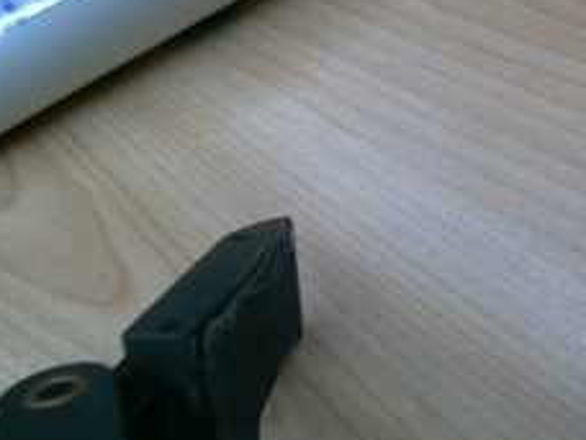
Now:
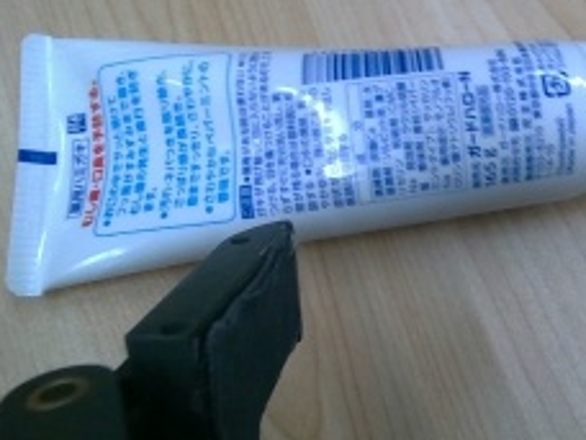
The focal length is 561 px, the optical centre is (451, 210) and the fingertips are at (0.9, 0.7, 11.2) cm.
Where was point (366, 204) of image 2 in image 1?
[41, 14]
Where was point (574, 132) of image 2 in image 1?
out of view
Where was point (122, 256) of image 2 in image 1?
out of view
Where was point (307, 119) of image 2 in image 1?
out of view
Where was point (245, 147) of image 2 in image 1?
out of view
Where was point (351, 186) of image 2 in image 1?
[9, 1]
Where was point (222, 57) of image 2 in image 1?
out of view
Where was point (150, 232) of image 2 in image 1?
out of view
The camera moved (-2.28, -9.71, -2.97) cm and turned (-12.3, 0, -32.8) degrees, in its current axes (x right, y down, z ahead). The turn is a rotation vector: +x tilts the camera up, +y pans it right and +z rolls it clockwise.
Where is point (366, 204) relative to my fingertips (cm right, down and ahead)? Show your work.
Same point in image 1: (41, 14)
Lens distortion: small
Without the rotation = (41, 14) rotated by (12.3, 0, 32.8) degrees = (212, -362)
Parallax in y = -362 - 204 = -566 px
Pixels from centre = -362 - 210 = -572 px
Depth = (focal length · move down - pixels from centre · move ahead) / parallax = (561 · (-9.71) - (-572) · (-2.97)) / (-566) = (-5447.31 - 1698.84) / (-566) = -7146.15 / (-566) = 12.6 cm
Right of the camera = (x - centre x) · depth / focal length = (366 - 451) · 12.6 / 561 = -1.9 cm
Down from the camera = (y - centre y) · depth / focal length = (204 - 210) · 12.6 / 561 = -0.1 cm
Offset = (right, down, depth) - fingertips = (-1.9, -0.1, 12.6) - (0.9, 0.7, 11.2) = (-2.8, -0.8, 1.4) cm
Between the fingers? no
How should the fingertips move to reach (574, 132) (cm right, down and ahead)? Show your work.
Same point in image 1: out of view, so can't triangulate
Depth by eye ≈ 13.0 cm
Right of the camera = (x - centre x) · depth / focal length = (574 - 451) · 13.0 / 561 = 2.9 cm
Down from the camera = (y - centre y) · depth / focal length = (132 - 210) · 13.0 / 561 = -1.8 cm
Offset = (right, down, depth) - fingertips = (2.9, -1.8, 13.0) - (0.9, 0.7, 11.2) = (2.0, -2.5, 1.8) cm
Between the fingers? no
